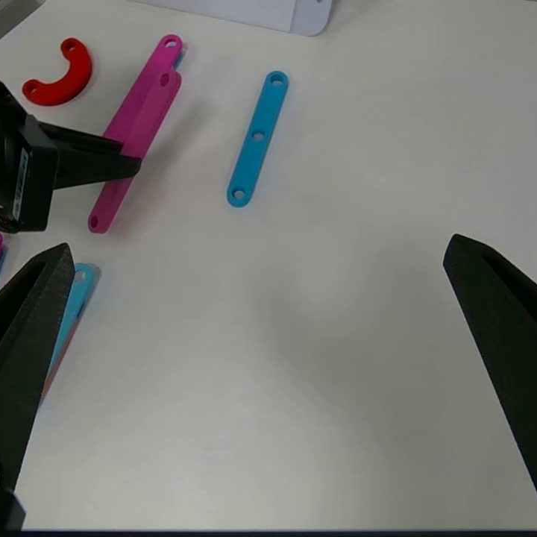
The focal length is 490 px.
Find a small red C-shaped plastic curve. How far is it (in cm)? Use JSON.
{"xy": [44, 94], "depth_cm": 40.9}
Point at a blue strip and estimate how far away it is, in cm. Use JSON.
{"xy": [246, 172], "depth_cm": 36.2}
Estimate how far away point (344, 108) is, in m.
0.38
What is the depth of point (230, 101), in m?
0.39
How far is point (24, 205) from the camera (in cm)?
27.3
